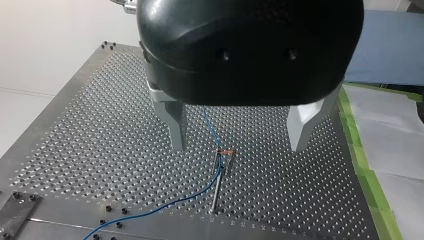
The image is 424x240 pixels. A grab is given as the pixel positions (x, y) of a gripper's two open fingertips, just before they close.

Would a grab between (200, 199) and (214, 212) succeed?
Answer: No

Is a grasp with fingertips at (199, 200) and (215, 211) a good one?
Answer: No

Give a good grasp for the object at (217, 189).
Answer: [[208, 194], [223, 198]]

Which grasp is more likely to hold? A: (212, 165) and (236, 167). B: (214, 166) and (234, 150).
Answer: A

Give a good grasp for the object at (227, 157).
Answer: [[211, 166], [236, 168]]

